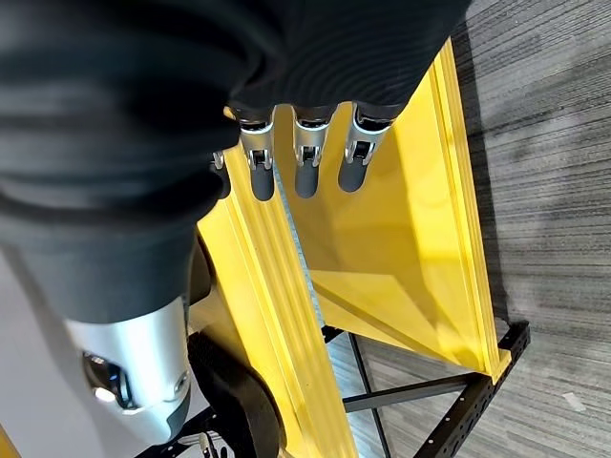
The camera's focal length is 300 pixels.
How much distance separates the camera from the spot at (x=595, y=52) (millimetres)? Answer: 398 millimetres
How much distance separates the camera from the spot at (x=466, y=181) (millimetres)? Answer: 432 millimetres
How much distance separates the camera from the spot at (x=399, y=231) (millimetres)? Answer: 529 millimetres
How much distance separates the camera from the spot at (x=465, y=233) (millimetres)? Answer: 443 millimetres
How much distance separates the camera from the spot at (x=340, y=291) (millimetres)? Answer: 719 millimetres
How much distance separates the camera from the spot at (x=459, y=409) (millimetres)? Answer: 467 millimetres
